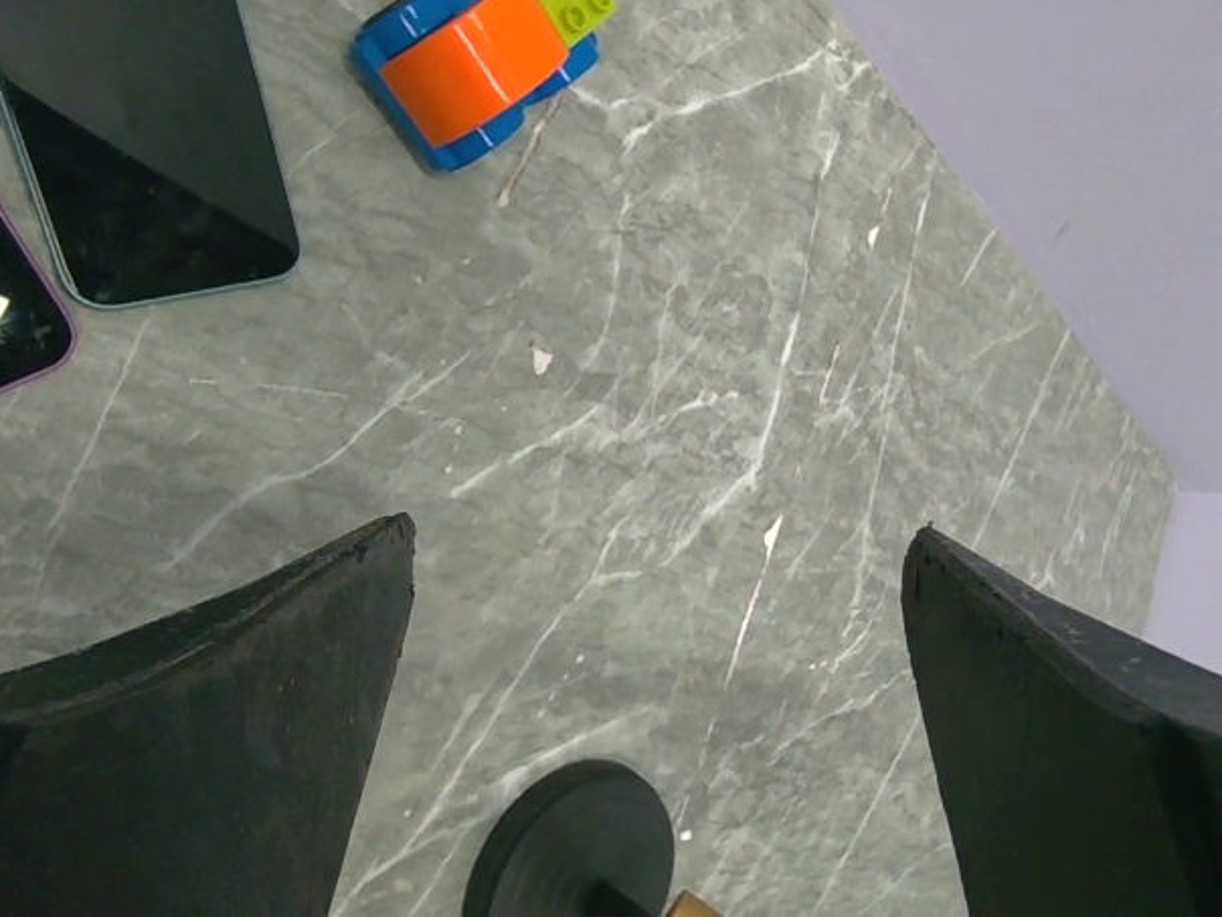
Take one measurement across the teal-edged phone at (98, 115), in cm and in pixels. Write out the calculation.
Real span ≈ 7.2 cm
Edge pixels: (11, 139), (255, 74)
Span in pixels = √((255 - 11)² + (139 - 74)²) = 253 px
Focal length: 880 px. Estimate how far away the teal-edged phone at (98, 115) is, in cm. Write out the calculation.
Distance = focal length × real span / span in pixels = 880 × 7.2 / 253 = 25.0 cm
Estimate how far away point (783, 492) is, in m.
0.489
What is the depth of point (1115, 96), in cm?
49.6
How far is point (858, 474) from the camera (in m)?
0.537
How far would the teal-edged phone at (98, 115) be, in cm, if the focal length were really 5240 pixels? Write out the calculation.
Distance = focal length × real span / span in pixels = 5240 × 7.2 / 253 = 149.1 cm
